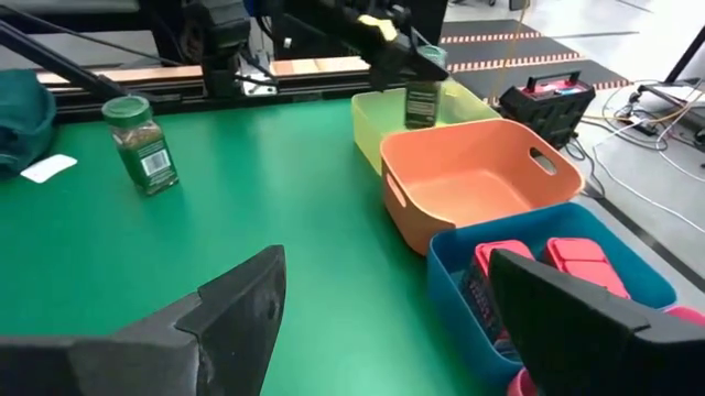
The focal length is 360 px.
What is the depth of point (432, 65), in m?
0.419
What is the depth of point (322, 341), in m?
0.320
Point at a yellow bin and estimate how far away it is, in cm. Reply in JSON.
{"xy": [378, 106], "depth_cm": 54.5}
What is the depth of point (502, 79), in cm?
294.0
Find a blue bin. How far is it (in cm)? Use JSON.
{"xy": [564, 220], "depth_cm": 38.2}
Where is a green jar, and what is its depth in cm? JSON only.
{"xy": [138, 135], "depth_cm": 38.5}
